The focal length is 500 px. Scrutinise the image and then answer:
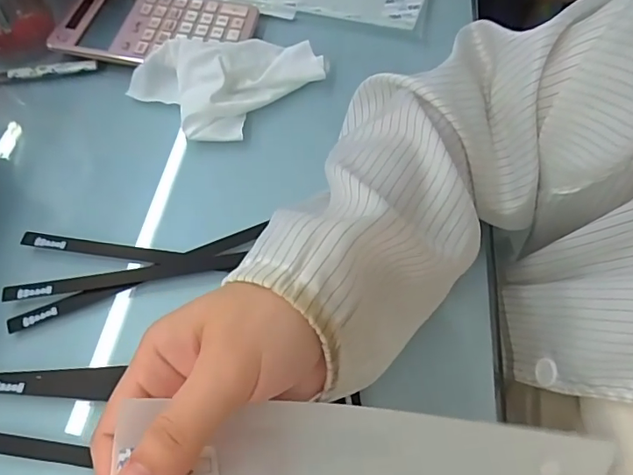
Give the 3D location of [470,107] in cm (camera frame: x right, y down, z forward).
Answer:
(9.4, -8.0, 31.2)

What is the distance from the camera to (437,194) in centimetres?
26.3

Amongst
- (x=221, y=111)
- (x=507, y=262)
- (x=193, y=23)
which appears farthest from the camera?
(x=193, y=23)

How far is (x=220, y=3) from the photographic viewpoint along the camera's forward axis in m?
0.489

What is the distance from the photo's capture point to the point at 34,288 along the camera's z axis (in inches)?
12.78

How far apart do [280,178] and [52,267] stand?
0.195 meters

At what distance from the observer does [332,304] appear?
19.5cm

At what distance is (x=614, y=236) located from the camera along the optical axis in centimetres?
27.6

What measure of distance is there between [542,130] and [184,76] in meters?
0.288

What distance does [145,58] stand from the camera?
0.437m

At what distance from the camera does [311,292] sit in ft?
0.622

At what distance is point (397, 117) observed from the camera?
30.2 centimetres

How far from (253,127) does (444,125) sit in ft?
0.583

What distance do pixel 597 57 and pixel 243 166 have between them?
263 mm

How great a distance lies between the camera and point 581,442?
24.2 centimetres

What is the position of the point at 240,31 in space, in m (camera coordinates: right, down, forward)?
(-0.073, -0.196, 0.476)

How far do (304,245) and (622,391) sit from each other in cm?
18.5

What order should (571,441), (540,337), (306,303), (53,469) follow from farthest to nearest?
1. (540,337)
2. (53,469)
3. (571,441)
4. (306,303)

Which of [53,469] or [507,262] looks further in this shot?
[507,262]

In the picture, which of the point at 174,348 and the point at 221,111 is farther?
the point at 221,111

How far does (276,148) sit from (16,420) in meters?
0.272

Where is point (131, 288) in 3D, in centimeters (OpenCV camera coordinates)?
(-12.7, 3.5, 33.5)
